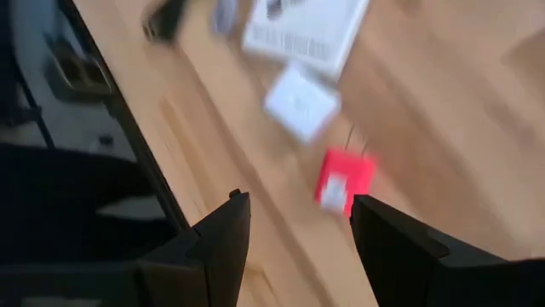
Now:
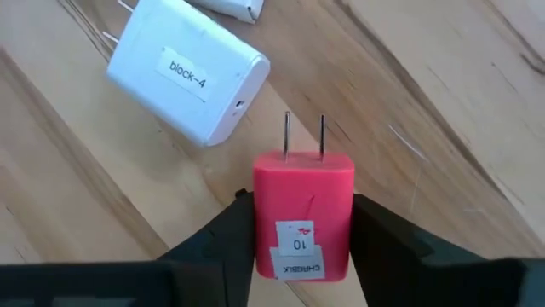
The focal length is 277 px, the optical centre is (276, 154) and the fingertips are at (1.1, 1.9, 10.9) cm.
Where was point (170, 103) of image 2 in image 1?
[293, 119]
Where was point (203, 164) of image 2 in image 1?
[300, 154]
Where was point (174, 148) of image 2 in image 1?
[286, 146]
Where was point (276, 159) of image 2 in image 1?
[340, 150]
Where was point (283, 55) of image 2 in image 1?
[352, 101]
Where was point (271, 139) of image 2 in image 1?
[341, 139]
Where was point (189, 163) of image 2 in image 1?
[293, 153]
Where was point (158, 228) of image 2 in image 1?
[269, 187]
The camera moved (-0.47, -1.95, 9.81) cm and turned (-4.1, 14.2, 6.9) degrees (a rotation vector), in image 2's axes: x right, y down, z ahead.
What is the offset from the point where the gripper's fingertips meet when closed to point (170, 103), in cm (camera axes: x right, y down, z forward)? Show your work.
Match in image 1: (293, 119)
Lens distortion: small
Corrected for the turn = (293, 119) rotated by (4.1, -14.2, -6.9) degrees = (218, 100)
Shift in x = 218 - 170 = 48 px
Pixels from centre = 218 - 276 = -58 px
Depth = (focal length * move right - pixels from centre * move ahead) / shift = (277 * (-0.47) - (-58) * 9.81) / 48 = (-130.19 - (-568.98)) / 48 = 438.79 / 48 = 9.1 cm
Right of the camera = (x - centre x) * depth / focal length = (170 - 276) * 9.1 / 277 = -3.5 cm
Down from the camera = (y - centre y) * depth / focal length = (103 - 154) * 9.1 / 277 = -1.7 cm
Offset = (right, down, depth) - fingertips = (-3.5, -1.7, 9.1) - (1.1, 1.9, 10.9) = (-4.6, -3.6, -1.8) cm
Would the fingertips close on that exact spot? no
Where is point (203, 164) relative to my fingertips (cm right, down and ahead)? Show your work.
Match in image 1: (300, 154)
Lens distortion: small
Corrected for the turn = (300, 154) rotated by (4.1, -14.2, -6.9) degrees = (230, 135)
Shift in y = 135 - 164 = -29 px
Pixels from centre = 135 - 154 = -19 px
Depth = (focal length * move down - pixels from centre * move ahead) / shift = (277 * (-1.95) - (-19) * 9.81) / (-29) = (-540.15 - (-186.39)) / (-29) = -353.76 / (-29) = 12.2 cm
Right of the camera = (x - centre x) * depth / focal length = (203 - 276) * 12.2 / 277 = -3.2 cm
Down from the camera = (y - centre y) * depth / focal length = (164 - 154) * 12.2 / 277 = 0.4 cm
Offset = (right, down, depth) - fingertips = (-3.2, 0.4, 12.2) - (1.1, 1.9, 10.9) = (-4.3, -1.5, 1.3) cm
Would the fingertips close on that exact spot? no
